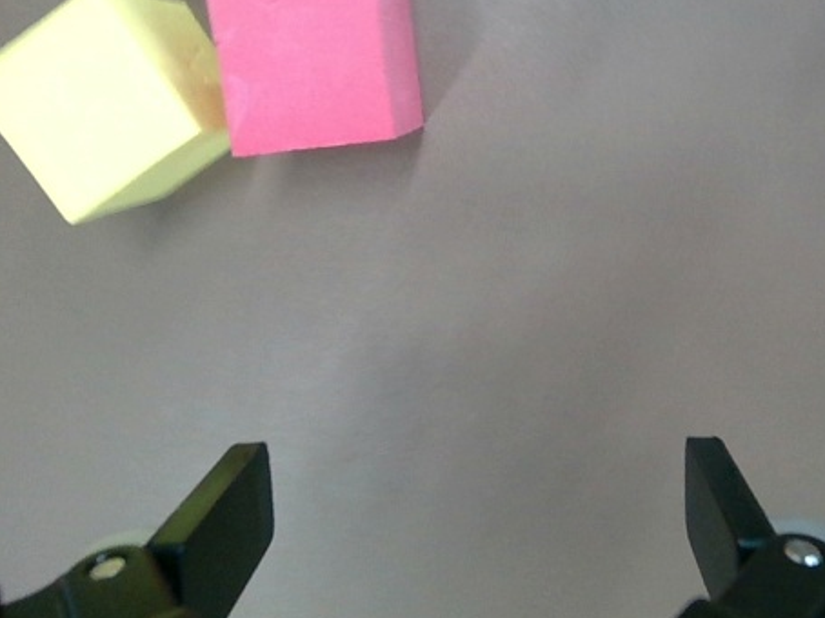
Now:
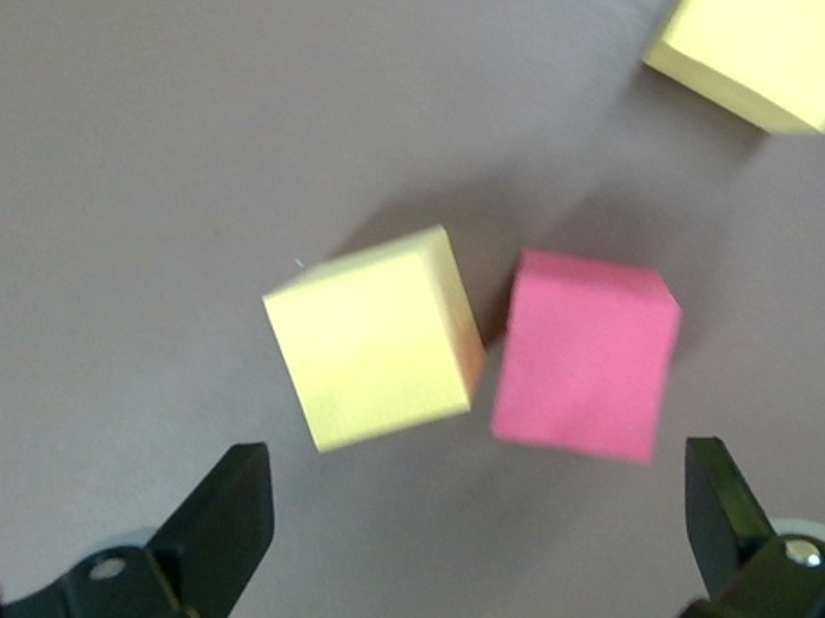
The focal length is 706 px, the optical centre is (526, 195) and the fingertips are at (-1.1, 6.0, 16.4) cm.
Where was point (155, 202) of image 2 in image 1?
out of view
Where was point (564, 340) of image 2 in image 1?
[274, 36]
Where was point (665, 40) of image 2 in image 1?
out of view
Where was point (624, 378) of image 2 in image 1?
[347, 59]
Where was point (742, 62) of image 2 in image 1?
out of view
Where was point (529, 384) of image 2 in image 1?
[251, 90]
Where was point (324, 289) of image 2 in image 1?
[18, 52]
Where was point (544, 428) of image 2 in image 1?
[283, 130]
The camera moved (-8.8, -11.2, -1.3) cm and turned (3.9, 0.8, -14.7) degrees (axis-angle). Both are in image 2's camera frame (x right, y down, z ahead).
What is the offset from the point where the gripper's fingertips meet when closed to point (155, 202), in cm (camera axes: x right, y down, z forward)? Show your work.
In image 1: out of view, so can't triangulate
Depth: about 31.4 cm
Right of the camera = (x - centre x) * depth / focal length = (155 - 526) * 31.4 / 706 = -16.5 cm
Down from the camera = (y - centre y) * depth / focal length = (202 - 195) * 31.4 / 706 = 0.3 cm
From the fingertips = (right, down, depth) - fingertips = (-16.5, 0.3, 31.4) - (-1.1, 6.0, 16.4) = (-15.4, -5.7, 15.0) cm
Between the fingers? no
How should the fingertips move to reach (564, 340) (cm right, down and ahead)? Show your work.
In image 1: (274, 36)
Lens distortion: small
With the camera's turn undone = (274, 36) rotated by (-3.9, -0.8, 14.7) degrees = (309, 26)
Parallax in y = 26 - 340 = -314 px
Pixels from centre = 26 - 195 = -169 px
Depth = (focal length * move down - pixels from centre * move ahead) / parallax = (706 * (-11.2) - (-169) * (-1.3)) / (-314) = (-7907.2 - 219.7) / (-314) = -8126.9 / (-314) = 25.9 cm
Right of the camera = (x - centre x) * depth / focal length = (564 - 526) * 25.9 / 706 = 1.4 cm
Down from the camera = (y - centre y) * depth / focal length = (340 - 195) * 25.9 / 706 = 5.3 cm
From the fingertips = (right, down, depth) - fingertips = (1.4, 5.3, 25.9) - (-1.1, 6.0, 16.4) = (2.5, -0.7, 9.5) cm
Between the fingers? no
